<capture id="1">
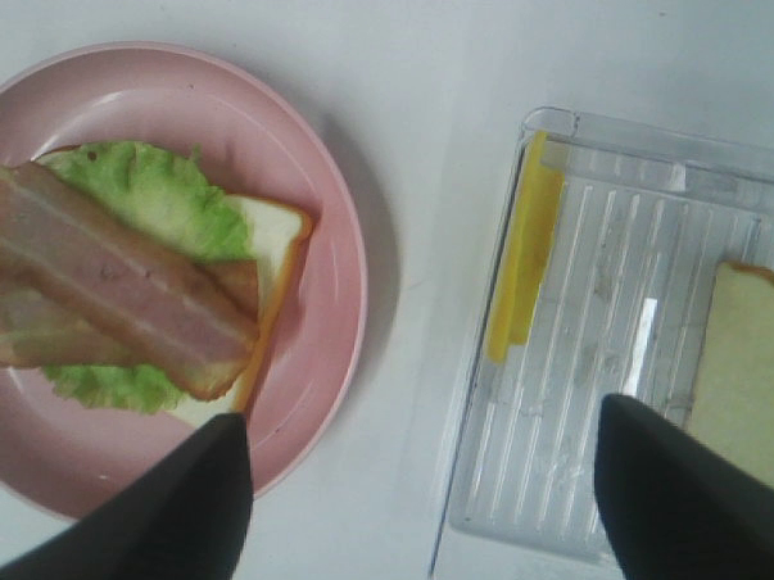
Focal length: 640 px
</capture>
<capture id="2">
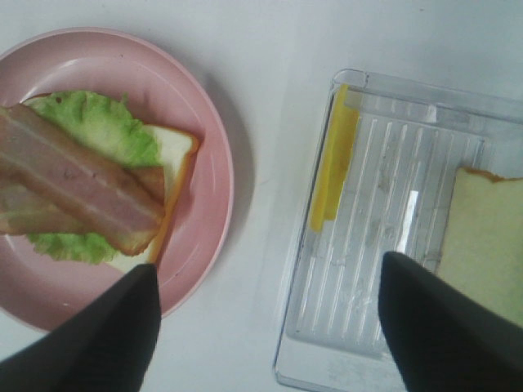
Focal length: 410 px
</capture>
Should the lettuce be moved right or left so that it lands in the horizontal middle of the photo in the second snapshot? right
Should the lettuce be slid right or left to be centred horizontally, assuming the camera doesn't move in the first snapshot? right
